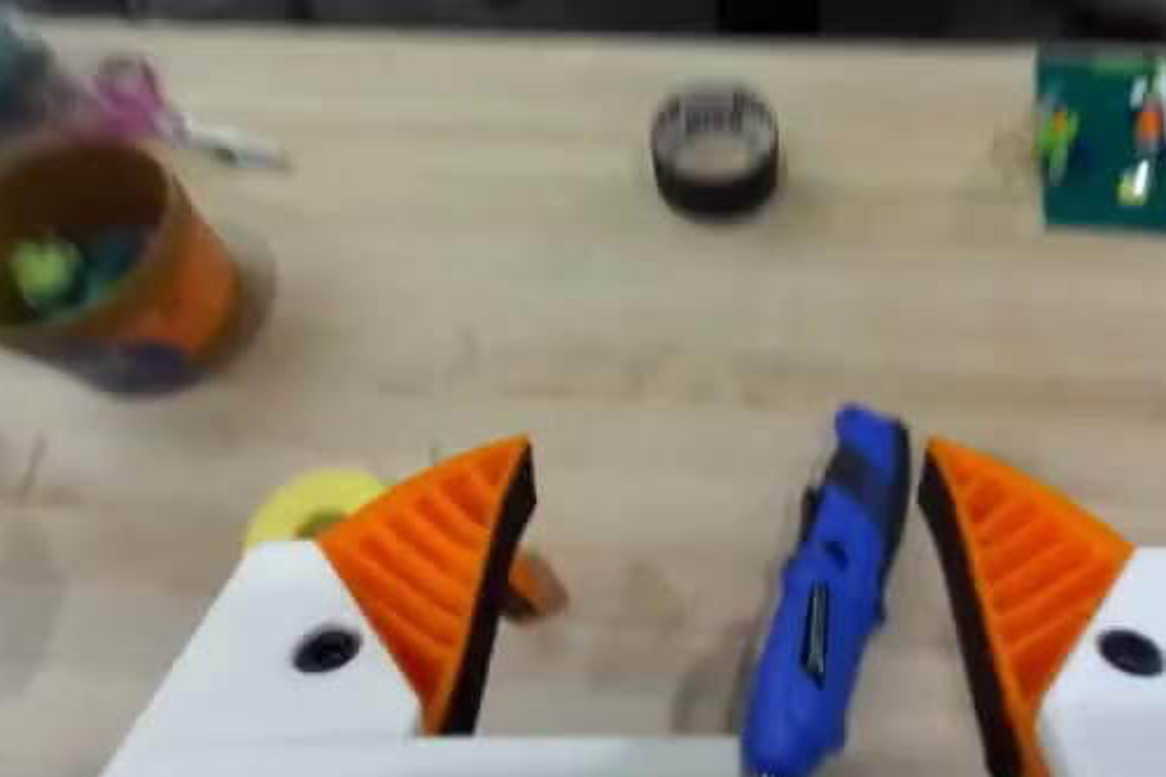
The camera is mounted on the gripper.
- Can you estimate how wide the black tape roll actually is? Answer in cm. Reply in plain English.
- Edge to edge, the black tape roll spans 8.1 cm.
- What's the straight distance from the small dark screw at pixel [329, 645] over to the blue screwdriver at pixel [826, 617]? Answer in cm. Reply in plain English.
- The estimated distance from the blue screwdriver at pixel [826, 617] to the small dark screw at pixel [329, 645] is 33.0 cm.
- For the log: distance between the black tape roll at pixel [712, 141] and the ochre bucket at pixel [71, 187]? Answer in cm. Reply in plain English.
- Taking depth into account, the black tape roll at pixel [712, 141] and the ochre bucket at pixel [71, 187] are 39.8 cm apart.
